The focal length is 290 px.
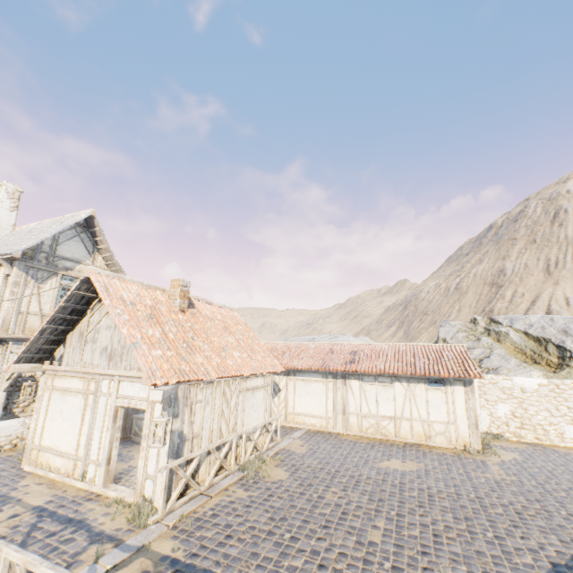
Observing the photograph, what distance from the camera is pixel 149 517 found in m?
6.29

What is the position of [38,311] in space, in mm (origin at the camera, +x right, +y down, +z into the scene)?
(-10227, 1017, 11836)

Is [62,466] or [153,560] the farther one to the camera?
[62,466]

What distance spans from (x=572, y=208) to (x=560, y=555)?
68.3 metres

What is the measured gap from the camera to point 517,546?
5949mm

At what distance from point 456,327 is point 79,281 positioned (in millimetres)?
26076

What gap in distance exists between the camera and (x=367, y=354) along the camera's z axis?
15.5 meters

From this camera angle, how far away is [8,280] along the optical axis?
1118cm

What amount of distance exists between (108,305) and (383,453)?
11.3m

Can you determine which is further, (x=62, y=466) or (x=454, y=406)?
(x=454, y=406)

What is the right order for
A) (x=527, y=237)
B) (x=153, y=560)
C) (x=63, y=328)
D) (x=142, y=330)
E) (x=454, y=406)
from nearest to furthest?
1. (x=153, y=560)
2. (x=142, y=330)
3. (x=63, y=328)
4. (x=454, y=406)
5. (x=527, y=237)

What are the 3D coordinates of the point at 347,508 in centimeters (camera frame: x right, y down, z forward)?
(154, 559, 720)

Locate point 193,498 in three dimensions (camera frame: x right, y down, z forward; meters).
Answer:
(-2.38, 5.45, 7.37)

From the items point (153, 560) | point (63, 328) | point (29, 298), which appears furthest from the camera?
point (29, 298)

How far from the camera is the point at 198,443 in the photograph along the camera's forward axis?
804cm

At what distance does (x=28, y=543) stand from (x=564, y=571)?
33.3 feet

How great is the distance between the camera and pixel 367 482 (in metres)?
8.78

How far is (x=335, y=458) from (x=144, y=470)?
6.65 m

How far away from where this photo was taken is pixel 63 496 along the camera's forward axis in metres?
7.37

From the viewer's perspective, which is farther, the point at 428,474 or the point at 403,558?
the point at 428,474

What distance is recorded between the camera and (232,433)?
9.56 metres

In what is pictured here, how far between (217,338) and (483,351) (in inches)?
723

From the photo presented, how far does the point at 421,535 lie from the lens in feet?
20.4
